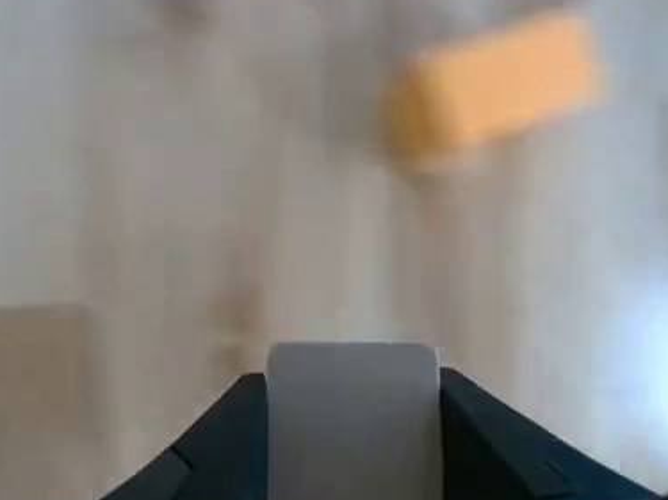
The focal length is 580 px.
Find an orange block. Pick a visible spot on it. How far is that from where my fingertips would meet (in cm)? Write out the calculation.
Where the fingertips would meet: at (345, 397), depth ≈ 10.9 cm
Orange block: at (497, 82), depth ≈ 18.3 cm
Forward = object depth - fingertip depth = 18.3 - 10.9 = 7.4 cm
Right of the fingertips ≈ 5.6 cm
Down from the fingertips ≈ -8.7 cm
Total distance = √(forward² + right² + down²) = √(7.4² + 5.6² + (-8.7)²) = 12.7 cm
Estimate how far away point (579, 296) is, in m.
0.231
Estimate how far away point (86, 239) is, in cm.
17.6
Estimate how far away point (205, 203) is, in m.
0.186
